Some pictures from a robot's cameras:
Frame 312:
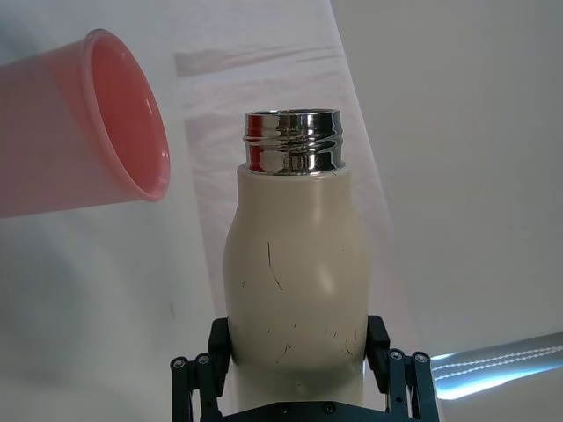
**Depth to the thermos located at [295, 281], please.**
13.6 centimeters

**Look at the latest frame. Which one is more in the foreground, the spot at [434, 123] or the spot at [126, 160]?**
the spot at [126, 160]

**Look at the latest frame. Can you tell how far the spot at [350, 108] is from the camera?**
63.0 centimeters

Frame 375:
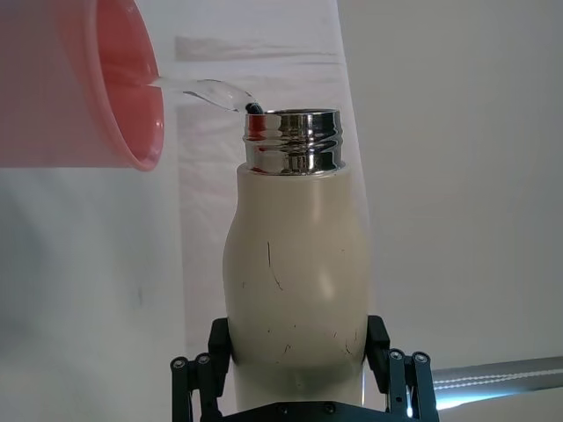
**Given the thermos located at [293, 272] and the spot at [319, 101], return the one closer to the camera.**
the thermos located at [293, 272]

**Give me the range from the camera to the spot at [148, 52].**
15.1 centimeters

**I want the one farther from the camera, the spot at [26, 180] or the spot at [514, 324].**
the spot at [514, 324]

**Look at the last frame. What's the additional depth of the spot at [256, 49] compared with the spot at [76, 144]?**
53.6 centimeters

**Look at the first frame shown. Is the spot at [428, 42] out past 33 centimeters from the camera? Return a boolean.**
true

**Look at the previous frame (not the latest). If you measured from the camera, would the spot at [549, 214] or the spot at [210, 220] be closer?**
the spot at [210, 220]

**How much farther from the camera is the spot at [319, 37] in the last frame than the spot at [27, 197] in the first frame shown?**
53.6 centimeters

